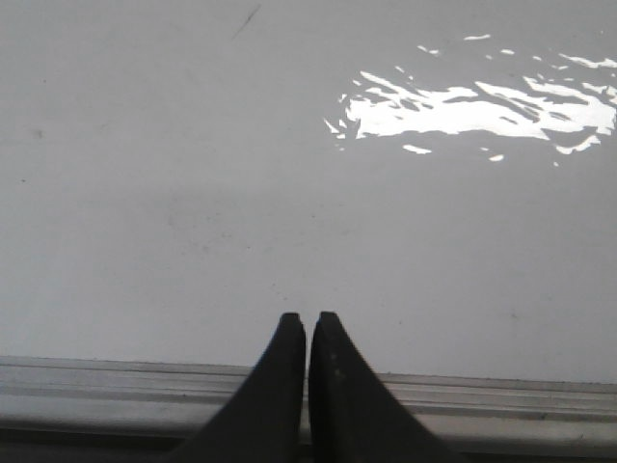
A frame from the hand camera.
**Question:** Need depth of the surface at (89, 90) from the camera. Answer in a sentence.
**Answer:** From where the picture was taken, the surface at (89, 90) is about 17.9 centimeters away.

**Question:** What is the direct line distance between the surface at (57, 46) and the surface at (603, 233)? Answer in a sentence.
**Answer:** As the crow flies, the surface at (57, 46) to the surface at (603, 233) is 21.0 centimeters.

**Question:** The surface at (172, 258) is how far from the camera? Answer in a sentence.
**Answer:** From where the picture was taken, the surface at (172, 258) is about 16.4 centimeters away.

**Question:** Could you figure out which of the surface at (590, 415) and the surface at (57, 46) is farther away? Answer in a sentence.
**Answer:** Between the surface at (57, 46) and the surface at (590, 415), the one that lies farther from the camera is the surface at (57, 46).

